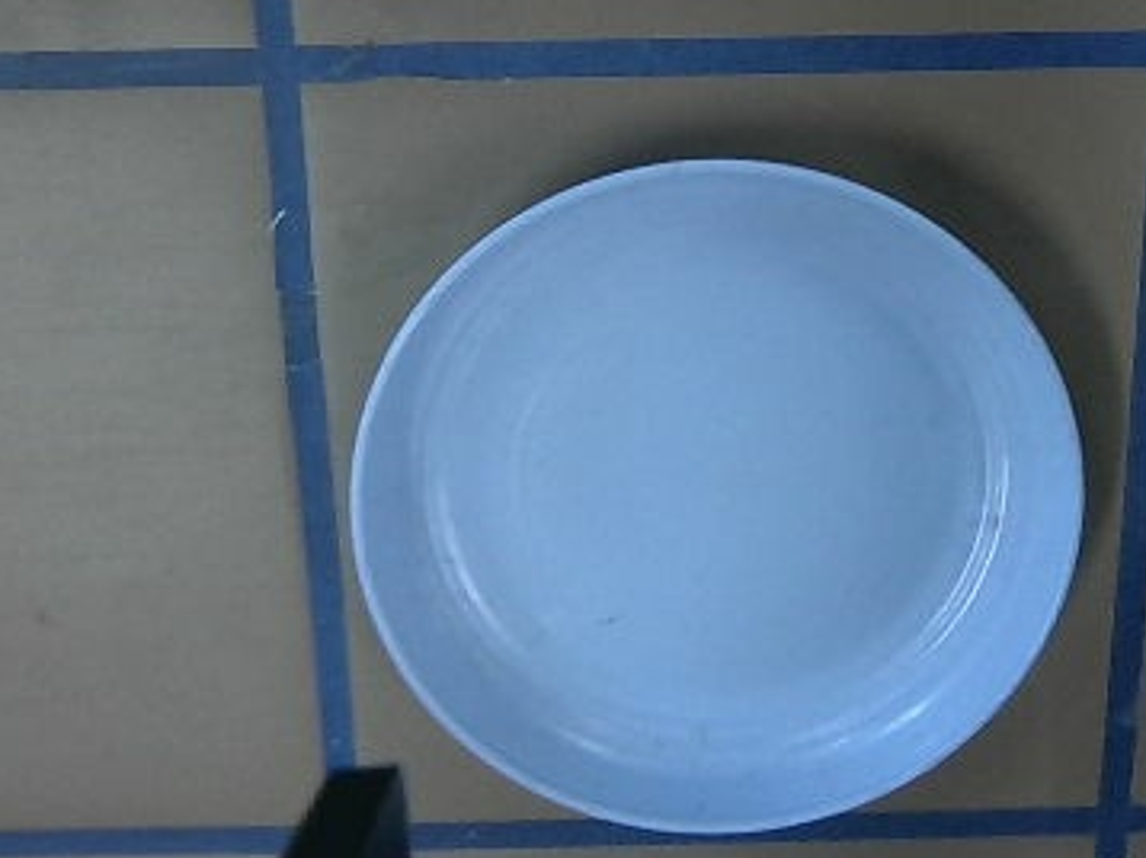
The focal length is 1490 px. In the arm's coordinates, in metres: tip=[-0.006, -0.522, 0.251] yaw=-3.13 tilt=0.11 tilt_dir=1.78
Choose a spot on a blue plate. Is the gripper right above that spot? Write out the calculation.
Blue plate: at (715, 488)
Where the gripper would land: (767, 269)
Error right in the picture ≈ -0.016 m
Error up in the picture ≈ -0.067 m
Picture right, in the arm's axes = (cos(yaw), sin(yaw)) = (cos(-3.13), sin(-3.13)) = (-1.000, -0.012)
Picture up, in the arm's axes = (-sin(yaw), cos(yaw)) = (0.012, -1.000)
Move = error right * picture right + error up * picture up = -0.016 * (-1.000, -0.012) + (-0.067) * (0.012, -1.000) = (0.015, 0.067) m
Goal = tip + move = (-0.006, -0.522) + (0.015, 0.067) = (0.009, -0.455) m
Distance to move = sqrt(0.015^2 + 0.067^2) = 0.069 m
Lined up (within 0.02 m)? 0.069 >= 0.02, so no
